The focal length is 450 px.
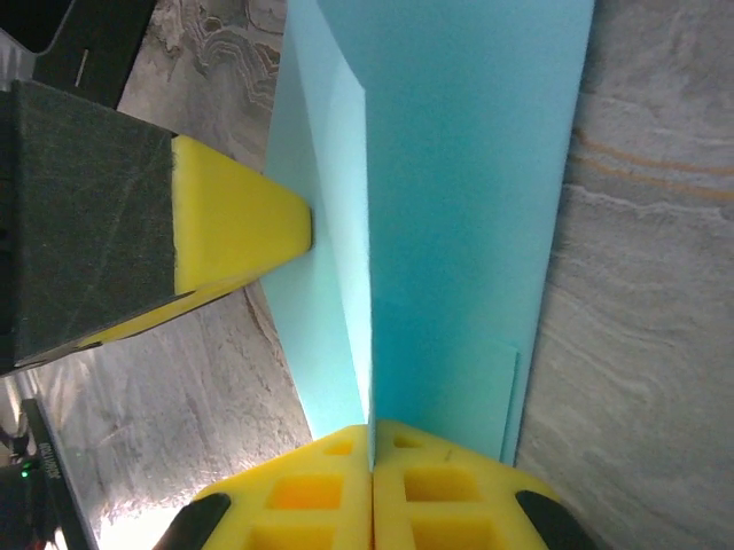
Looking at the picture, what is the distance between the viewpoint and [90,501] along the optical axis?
0.263 metres

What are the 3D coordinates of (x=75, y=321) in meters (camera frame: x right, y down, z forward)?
(-0.060, 0.009, 0.090)

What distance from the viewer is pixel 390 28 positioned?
10.6 centimetres

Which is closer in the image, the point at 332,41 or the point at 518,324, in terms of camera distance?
the point at 518,324

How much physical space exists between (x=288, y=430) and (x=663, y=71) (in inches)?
4.67

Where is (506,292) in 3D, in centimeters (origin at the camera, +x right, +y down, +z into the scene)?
(2.5, 0.3, 8.2)

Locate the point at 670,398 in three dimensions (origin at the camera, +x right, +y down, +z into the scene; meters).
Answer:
(0.044, 0.018, 0.064)

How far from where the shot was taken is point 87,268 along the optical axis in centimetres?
9.1

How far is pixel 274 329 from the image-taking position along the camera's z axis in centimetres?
13.5

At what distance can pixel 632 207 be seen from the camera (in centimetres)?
6.9

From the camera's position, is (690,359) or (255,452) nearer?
(690,359)

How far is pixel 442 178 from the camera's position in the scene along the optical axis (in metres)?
0.093

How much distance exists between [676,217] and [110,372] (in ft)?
0.874

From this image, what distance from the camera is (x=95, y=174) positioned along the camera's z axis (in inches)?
3.62

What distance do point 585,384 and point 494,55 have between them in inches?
2.46

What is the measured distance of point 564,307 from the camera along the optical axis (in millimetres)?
75

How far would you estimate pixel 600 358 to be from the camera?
0.234ft

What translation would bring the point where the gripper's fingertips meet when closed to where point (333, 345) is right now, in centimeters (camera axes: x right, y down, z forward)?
(-1.0, -1.7, 2.3)

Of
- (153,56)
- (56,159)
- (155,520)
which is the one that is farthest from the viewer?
(153,56)

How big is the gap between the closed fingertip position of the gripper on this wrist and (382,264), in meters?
0.039

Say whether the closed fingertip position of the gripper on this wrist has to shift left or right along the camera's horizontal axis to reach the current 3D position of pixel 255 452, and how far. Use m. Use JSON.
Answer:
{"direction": "left", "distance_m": 0.037}

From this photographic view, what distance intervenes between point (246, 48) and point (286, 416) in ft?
0.405

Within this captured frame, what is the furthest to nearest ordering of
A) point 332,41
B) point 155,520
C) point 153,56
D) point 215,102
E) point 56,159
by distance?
point 153,56
point 155,520
point 215,102
point 332,41
point 56,159

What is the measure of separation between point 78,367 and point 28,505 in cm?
10.1

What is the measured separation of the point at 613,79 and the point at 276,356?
107 mm

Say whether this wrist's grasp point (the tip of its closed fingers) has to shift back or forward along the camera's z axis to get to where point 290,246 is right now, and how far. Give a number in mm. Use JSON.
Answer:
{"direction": "forward", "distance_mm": 23}

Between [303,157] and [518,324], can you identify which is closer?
[518,324]
